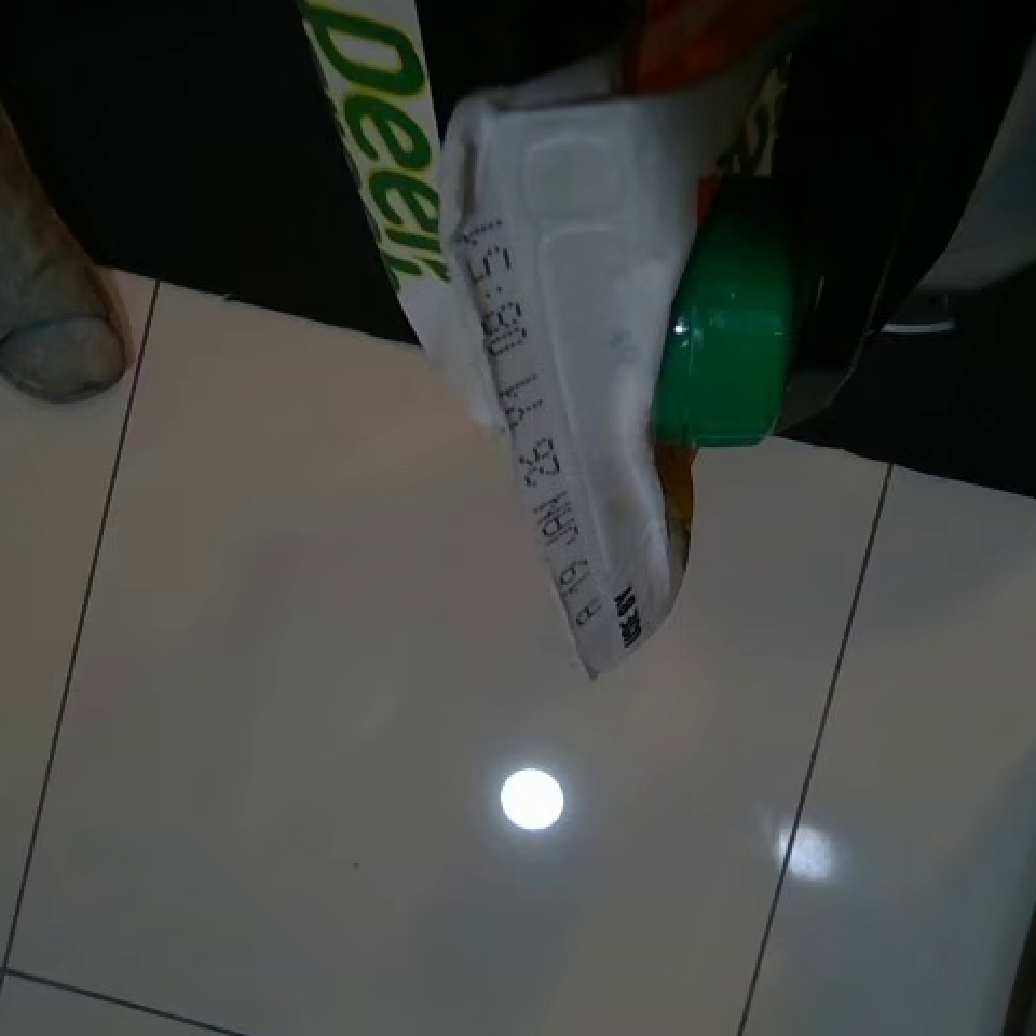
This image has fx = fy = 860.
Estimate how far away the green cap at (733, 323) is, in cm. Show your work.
Physical span ≈ 2.3 cm
Opposite edges: (709, 444), (762, 180)
Span in pixels = √((762 − 709)² + (444 − 180)²) = 269 px
Distance = focal length × physical span ÷ span in pixels = 860 × 2.3 ÷ 269 = 7.4 cm
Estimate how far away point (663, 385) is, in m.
0.07
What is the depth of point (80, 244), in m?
0.65
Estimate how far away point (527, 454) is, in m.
0.07
